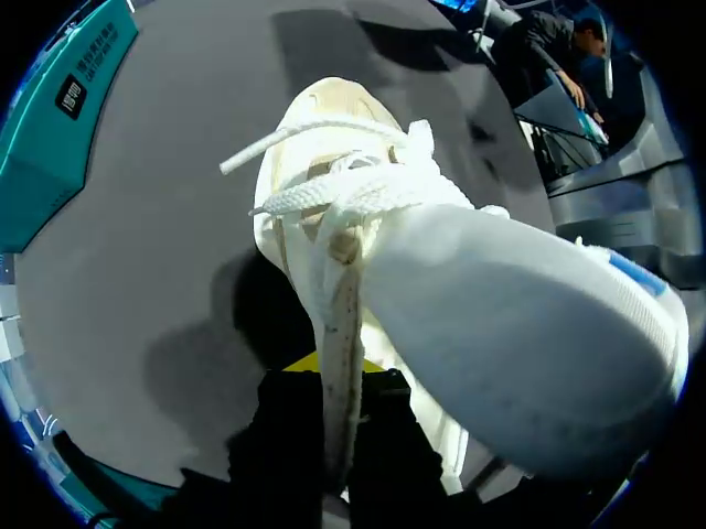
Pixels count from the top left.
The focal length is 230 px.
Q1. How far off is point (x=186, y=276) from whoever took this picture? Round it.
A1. 0.16 m

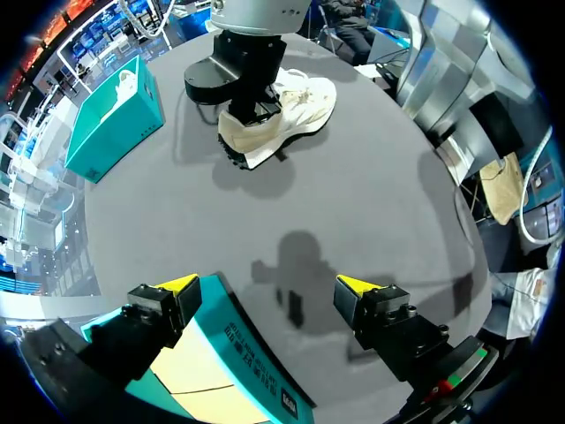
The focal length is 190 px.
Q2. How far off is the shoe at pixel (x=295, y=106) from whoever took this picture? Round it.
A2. 0.29 m

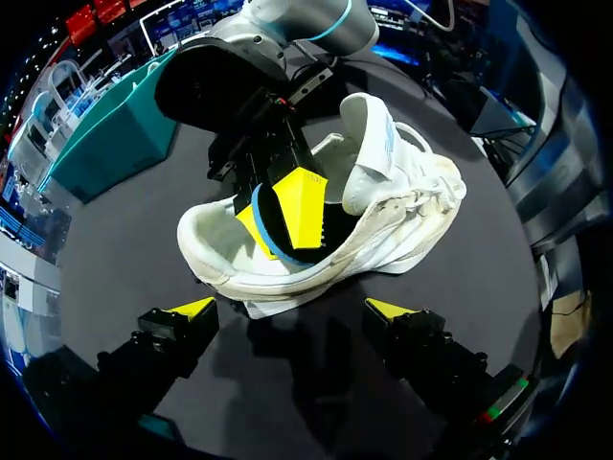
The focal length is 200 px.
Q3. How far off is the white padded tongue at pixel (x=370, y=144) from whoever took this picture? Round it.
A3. 0.09 m

